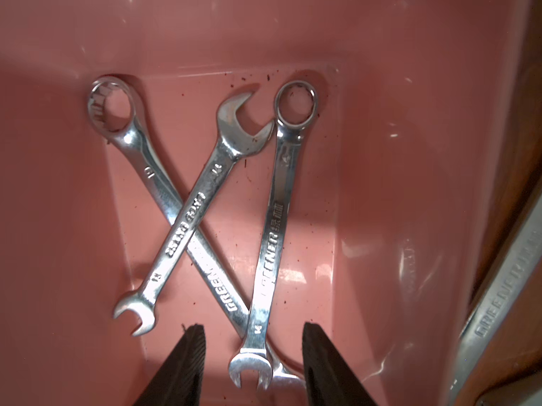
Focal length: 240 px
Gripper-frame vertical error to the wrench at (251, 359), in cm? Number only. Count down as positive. 6.8
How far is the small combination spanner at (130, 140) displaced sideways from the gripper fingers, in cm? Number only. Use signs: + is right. -7.0
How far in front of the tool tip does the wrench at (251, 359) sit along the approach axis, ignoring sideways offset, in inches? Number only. 1.5
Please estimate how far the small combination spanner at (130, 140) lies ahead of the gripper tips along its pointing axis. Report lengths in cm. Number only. 6.5
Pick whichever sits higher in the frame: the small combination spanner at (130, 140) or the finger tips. the small combination spanner at (130, 140)
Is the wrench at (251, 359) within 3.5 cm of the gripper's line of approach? nope
